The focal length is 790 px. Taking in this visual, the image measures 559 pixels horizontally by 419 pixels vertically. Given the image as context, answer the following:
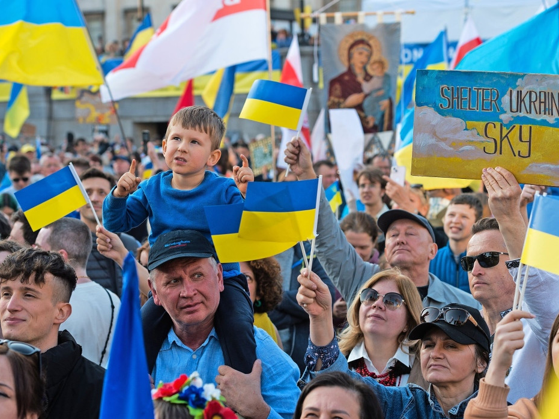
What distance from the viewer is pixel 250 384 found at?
3.08 m

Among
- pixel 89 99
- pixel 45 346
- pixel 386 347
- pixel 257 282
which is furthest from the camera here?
pixel 89 99

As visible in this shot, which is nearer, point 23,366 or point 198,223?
point 23,366

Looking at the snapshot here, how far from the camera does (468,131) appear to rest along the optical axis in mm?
3414

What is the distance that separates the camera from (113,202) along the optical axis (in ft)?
12.5

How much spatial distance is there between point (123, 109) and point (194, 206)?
27.5 m

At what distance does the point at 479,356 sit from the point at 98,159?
31.7 feet

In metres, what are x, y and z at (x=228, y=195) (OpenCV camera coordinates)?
(-0.25, -0.07, 3.77)

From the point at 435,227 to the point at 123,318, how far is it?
19.4 feet

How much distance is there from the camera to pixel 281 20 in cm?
2566

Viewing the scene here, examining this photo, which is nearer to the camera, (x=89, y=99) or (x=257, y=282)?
(x=257, y=282)

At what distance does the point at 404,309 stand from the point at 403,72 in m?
10.6

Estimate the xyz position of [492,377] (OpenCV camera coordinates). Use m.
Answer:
(0.67, 0.53, 2.50)

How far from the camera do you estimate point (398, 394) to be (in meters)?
3.29

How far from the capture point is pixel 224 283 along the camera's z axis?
142 inches

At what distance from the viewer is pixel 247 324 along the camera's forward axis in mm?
3290

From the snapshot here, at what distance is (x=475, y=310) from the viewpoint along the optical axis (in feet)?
11.6

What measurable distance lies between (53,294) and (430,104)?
72.3 inches

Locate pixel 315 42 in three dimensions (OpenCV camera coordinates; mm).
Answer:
(791, -3668, 17357)

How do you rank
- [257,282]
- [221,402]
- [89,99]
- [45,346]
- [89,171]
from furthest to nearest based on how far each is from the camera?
[89,99] → [89,171] → [257,282] → [45,346] → [221,402]

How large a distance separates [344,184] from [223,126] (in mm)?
4941

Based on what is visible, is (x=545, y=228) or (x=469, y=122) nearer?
(x=545, y=228)

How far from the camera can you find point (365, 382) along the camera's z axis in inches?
121
